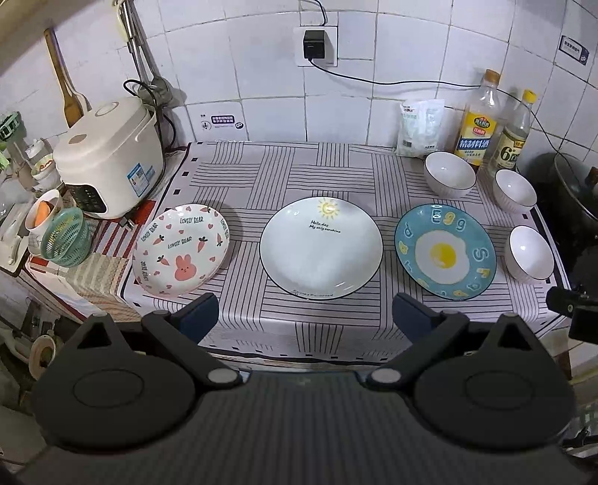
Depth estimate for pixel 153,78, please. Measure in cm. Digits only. 54.1
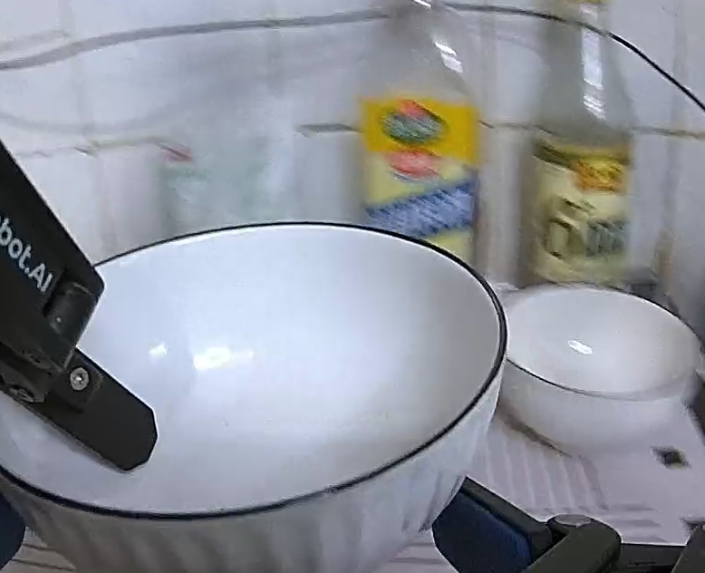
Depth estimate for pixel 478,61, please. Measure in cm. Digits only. 46.1
